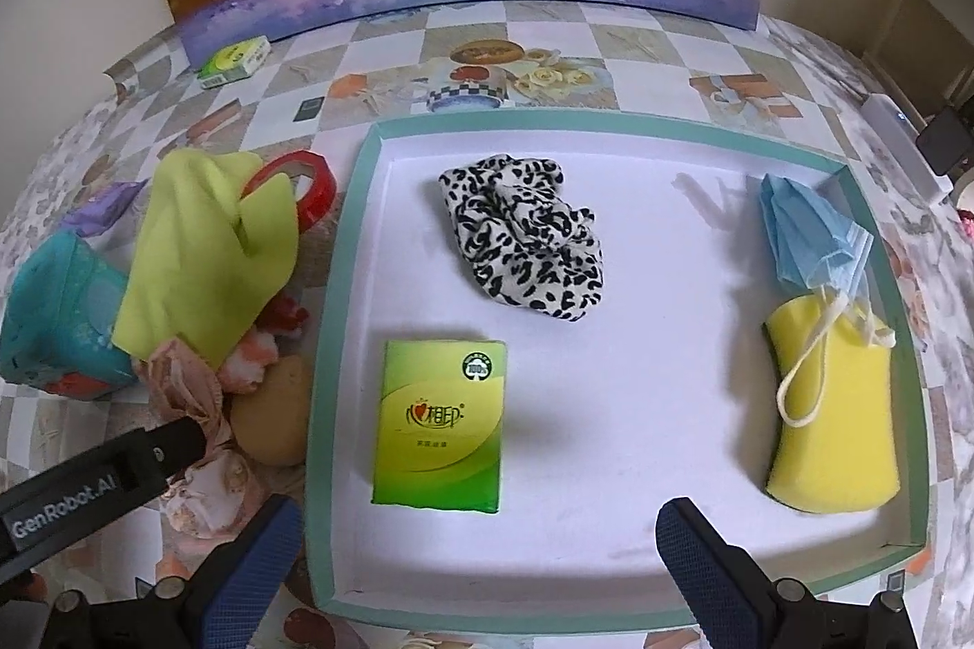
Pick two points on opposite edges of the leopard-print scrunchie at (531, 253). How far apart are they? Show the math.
True size: about 5.7 cm
Edges: (465, 258), (593, 220)
Size in pixels = sqrt((593 - 465)^2 + (258 - 220)^2) = 134 px
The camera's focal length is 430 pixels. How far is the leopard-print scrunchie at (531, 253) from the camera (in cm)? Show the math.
Depth = focal length * true size / size in pixels = 430 * 5.7 / 134 = 18.3 cm
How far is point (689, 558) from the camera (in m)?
0.083
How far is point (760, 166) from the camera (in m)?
0.193
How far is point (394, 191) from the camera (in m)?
0.213
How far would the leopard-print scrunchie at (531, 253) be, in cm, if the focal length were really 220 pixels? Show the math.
Depth = focal length * true size / size in pixels = 220 * 5.7 / 134 = 9.4 cm
